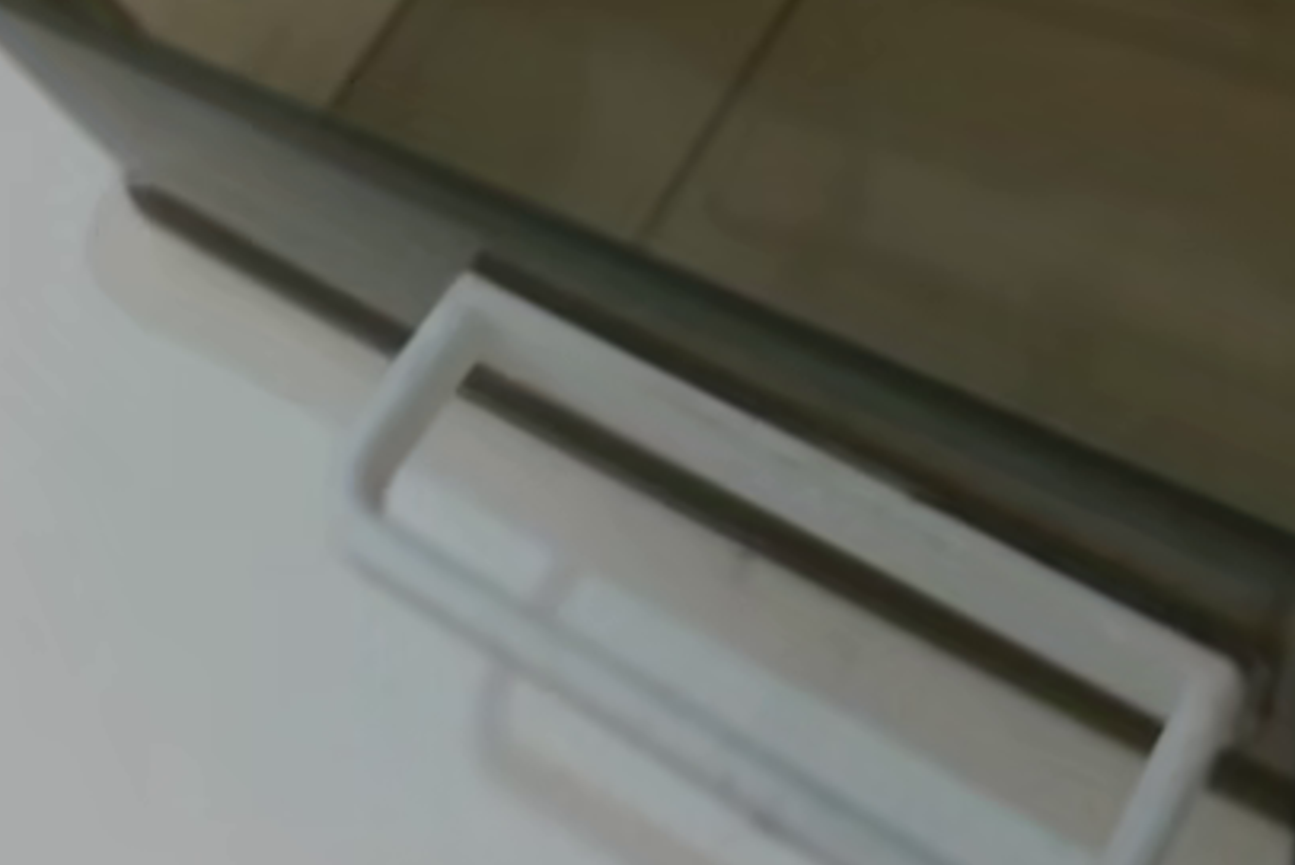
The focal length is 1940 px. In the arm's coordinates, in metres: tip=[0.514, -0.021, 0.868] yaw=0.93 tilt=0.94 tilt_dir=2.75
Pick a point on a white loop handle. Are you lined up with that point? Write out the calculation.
White loop handle: pixel (763, 662)
Where the gripper would land if lowered straight down: below the picture
Gap right in the picture ≈ -0.021 m
Gap up in the picture ≈ 0.054 m
Picture right, in the arm's axes = (cos(yaw), sin(yaw)) = (cos(0.93), sin(0.93)) = (0.598, 0.802)
Picture up, in the arm's axes = (-sin(yaw), cos(yaw)) = (-0.802, 0.598)
Move = gap right × picture right + gap up × picture up = -0.021 × (0.598, 0.802) + 0.054 × (-0.802, 0.598) = (-0.056, 0.015) m
New position = tip + move = (0.514, -0.021) + (-0.056, 0.015) = (0.458, -0.006) m
Distance to move = √((-0.056)² + 0.015²) = 0.058 m
Lined up (within 0.02 m)? 0.058 ≥ 0.02, so no
